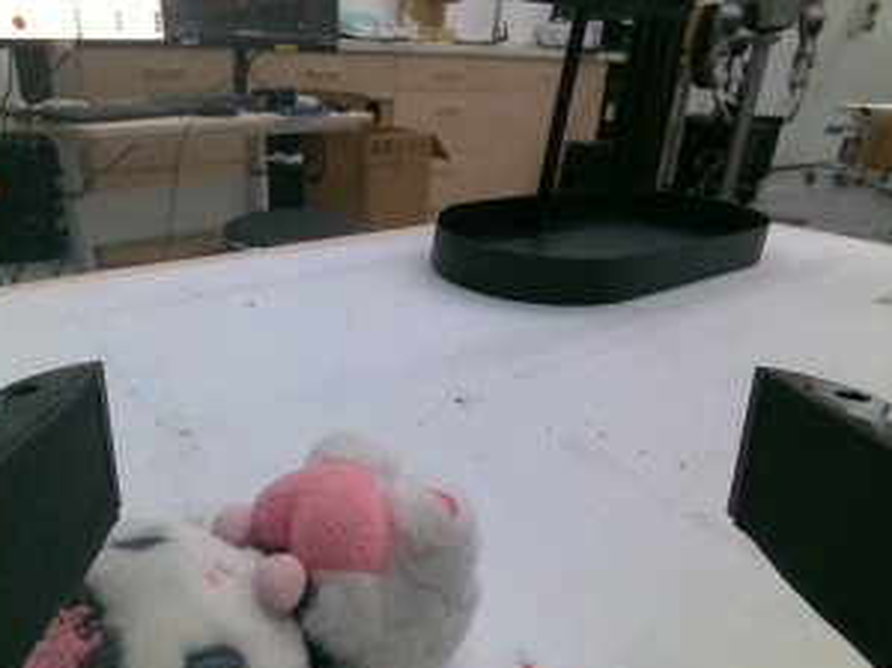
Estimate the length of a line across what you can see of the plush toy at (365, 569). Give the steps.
True size ≈ 4.1 cm
Edges: (297, 614), (467, 504)
Apparent size = √((467 − 297)² + (614 − 504)²) = 202 px
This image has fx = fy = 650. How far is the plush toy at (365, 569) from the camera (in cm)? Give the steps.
Distance = focal length × true size / apparent size = 650 × 4.1 / 202 = 13.2 cm
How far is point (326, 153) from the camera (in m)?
2.21
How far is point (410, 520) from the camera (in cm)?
13.0
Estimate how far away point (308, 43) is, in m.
1.70
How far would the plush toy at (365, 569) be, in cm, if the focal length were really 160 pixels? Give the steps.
Distance = focal length × true size / apparent size = 160 × 4.1 / 202 = 3.2 cm
